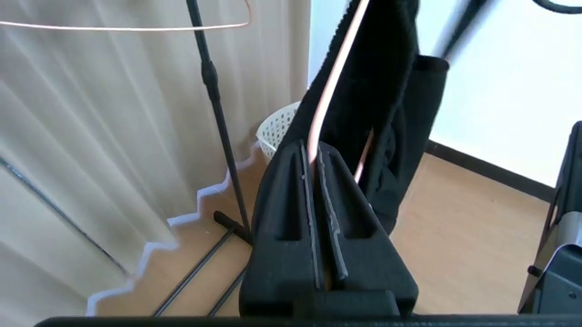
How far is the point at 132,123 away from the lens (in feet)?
2.884

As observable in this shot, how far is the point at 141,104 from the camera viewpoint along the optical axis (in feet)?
2.883

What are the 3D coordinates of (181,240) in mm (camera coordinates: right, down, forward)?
(-474, 338, 1290)

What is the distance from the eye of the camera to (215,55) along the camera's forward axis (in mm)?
1020

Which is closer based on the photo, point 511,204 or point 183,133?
point 183,133

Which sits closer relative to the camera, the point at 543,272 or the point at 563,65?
the point at 543,272

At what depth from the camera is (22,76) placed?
62.0 centimetres

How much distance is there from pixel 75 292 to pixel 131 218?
0.293 meters

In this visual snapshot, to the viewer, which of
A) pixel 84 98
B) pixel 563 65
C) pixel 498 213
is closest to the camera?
pixel 84 98

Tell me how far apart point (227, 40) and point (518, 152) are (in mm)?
1348

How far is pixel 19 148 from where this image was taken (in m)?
0.669

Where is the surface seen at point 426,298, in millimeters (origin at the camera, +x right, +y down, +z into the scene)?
(516, 508, 1098)

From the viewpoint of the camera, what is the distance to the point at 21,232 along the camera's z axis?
751mm

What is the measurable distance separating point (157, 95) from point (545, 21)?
4.333 ft

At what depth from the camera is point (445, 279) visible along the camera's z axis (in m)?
1.148

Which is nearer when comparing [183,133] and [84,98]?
[84,98]

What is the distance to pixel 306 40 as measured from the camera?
143.9 cm

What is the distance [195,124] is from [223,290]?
646mm

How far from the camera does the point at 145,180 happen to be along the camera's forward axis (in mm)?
1014

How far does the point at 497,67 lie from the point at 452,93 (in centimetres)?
20.4

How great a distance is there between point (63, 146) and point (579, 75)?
1.658 metres

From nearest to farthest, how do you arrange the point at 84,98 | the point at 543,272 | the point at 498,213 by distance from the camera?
1. the point at 543,272
2. the point at 84,98
3. the point at 498,213

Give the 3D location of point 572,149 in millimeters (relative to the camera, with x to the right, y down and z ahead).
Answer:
(402, -20, 415)
